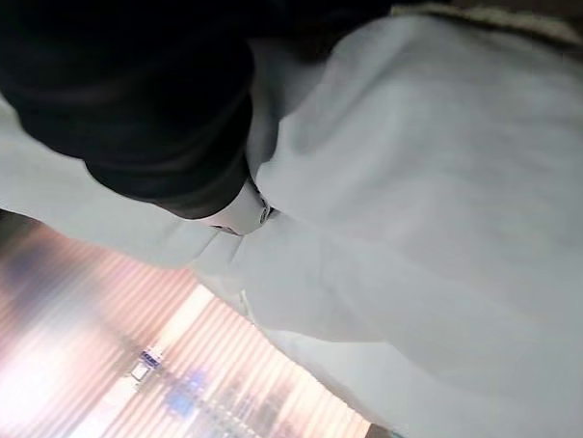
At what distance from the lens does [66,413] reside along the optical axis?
1.168m

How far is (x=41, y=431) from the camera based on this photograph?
1.128m

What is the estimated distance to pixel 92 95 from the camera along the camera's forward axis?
0.330 feet

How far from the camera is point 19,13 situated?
0.278 ft

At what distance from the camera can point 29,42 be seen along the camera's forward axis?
0.094m
